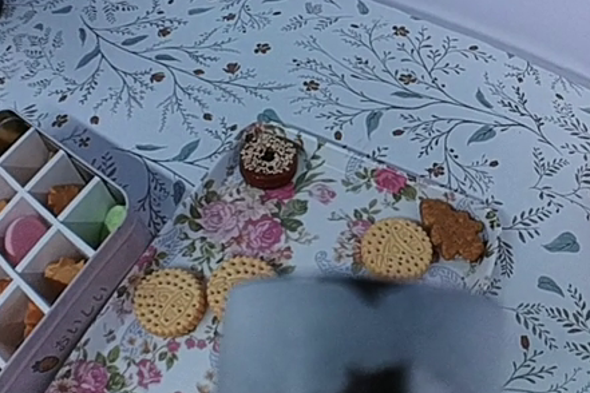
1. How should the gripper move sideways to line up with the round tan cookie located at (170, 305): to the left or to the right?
left
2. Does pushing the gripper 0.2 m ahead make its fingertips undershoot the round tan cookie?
nope
